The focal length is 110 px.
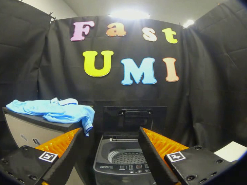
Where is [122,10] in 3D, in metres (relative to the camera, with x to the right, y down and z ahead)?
(0.042, -2.119, 1.847)

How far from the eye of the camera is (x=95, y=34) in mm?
1060

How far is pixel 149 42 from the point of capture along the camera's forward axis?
109.0 cm

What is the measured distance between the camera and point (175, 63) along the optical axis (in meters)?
1.09

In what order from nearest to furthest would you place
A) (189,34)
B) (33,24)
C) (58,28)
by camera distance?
(33,24), (58,28), (189,34)

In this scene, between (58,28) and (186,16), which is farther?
(186,16)

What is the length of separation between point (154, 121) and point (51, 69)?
1.04 m

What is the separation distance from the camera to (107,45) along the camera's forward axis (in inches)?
42.63

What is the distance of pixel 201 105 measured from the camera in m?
0.87

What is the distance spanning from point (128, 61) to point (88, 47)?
0.47 m

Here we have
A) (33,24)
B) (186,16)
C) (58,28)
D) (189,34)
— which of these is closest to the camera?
(33,24)

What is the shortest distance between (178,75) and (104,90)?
31.88 inches

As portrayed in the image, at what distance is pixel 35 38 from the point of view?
2.430 ft

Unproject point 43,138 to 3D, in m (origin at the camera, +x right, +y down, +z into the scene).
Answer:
(-0.289, 0.206, 0.300)

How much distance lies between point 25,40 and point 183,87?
5.693 ft

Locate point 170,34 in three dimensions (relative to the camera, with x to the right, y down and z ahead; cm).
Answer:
(60.1, -80.9, 111.5)

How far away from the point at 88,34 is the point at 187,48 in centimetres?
119.5

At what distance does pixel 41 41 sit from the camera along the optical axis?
83.0 centimetres

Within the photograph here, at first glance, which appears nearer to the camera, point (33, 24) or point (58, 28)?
point (33, 24)

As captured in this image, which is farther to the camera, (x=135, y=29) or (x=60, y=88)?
(x=135, y=29)

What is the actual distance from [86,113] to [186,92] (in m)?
1.07

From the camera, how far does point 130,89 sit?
1.09 meters

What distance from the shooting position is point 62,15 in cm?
116.9
